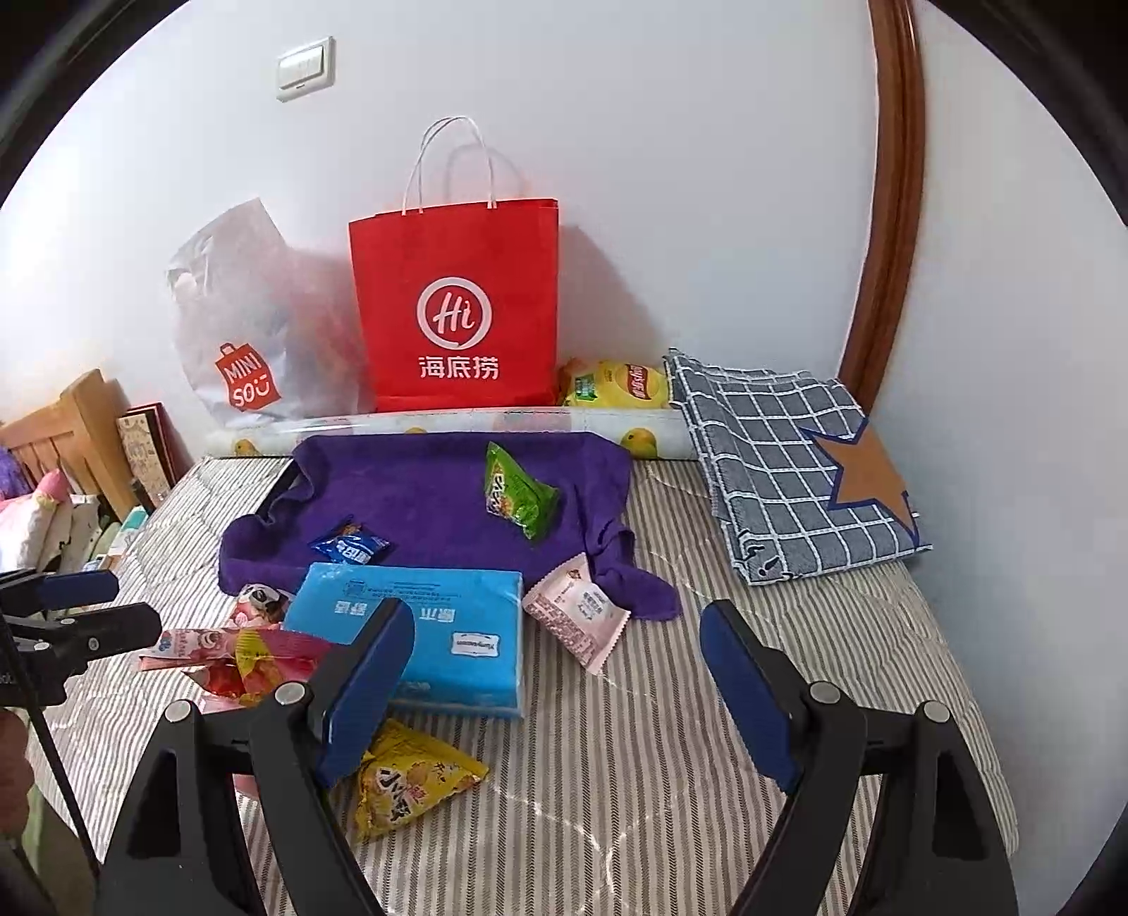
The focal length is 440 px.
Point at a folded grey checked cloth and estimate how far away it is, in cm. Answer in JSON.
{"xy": [789, 464], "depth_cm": 42.6}
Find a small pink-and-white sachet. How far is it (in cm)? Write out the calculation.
Location: (579, 621)
Edges: (557, 639), (602, 592)
Span in the image = sqrt((602 - 557)^2 + (639 - 592)^2) = 65 px
True span ≈ 4.4 cm
Depth = focal length * true span / span in the image = 440 * 4.4 / 65 = 29.8 cm
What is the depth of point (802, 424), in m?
0.474
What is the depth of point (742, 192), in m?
0.426
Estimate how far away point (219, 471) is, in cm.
45.8
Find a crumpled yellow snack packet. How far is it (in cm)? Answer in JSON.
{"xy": [409, 783], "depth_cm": 17.8}
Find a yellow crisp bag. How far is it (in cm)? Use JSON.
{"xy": [621, 384], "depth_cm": 54.7}
